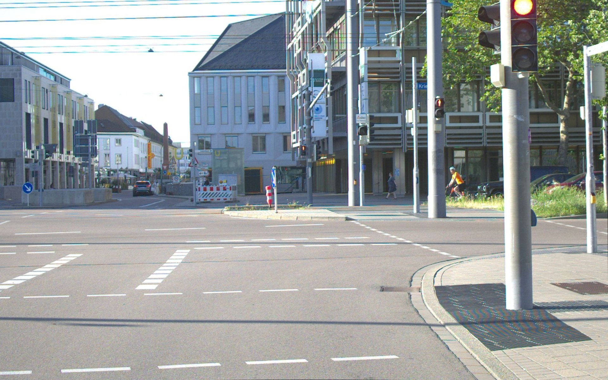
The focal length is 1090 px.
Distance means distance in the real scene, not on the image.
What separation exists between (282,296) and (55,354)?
441 centimetres

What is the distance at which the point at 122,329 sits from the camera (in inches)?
409

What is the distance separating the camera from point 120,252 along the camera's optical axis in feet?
64.4

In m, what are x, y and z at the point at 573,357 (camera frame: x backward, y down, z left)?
(-8.55, 1.34, -2.14)

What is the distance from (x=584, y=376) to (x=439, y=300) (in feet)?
16.1

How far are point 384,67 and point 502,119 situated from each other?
317 inches

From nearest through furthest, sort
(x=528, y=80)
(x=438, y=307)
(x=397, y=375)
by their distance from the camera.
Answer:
(x=397, y=375)
(x=438, y=307)
(x=528, y=80)

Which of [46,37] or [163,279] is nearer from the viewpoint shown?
[163,279]

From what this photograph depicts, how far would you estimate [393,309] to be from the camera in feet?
38.5

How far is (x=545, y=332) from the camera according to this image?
32.4 ft

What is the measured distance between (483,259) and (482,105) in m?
50.5

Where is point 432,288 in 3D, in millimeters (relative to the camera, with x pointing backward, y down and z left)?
(-13697, 1290, -1643)

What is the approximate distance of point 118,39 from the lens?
1324 inches

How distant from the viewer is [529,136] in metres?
67.4

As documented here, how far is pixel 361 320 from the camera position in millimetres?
11045

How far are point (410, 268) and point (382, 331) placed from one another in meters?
6.35

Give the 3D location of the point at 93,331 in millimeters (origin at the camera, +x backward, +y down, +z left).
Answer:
(-10109, 1341, 1939)

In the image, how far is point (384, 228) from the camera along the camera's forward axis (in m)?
25.6

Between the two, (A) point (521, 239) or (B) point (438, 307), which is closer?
(B) point (438, 307)

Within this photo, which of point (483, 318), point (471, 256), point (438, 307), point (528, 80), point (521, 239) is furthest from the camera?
point (528, 80)

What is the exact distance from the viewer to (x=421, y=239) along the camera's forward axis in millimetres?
22790

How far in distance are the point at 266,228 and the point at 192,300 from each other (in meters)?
13.5

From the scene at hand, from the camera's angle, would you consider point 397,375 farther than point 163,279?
No
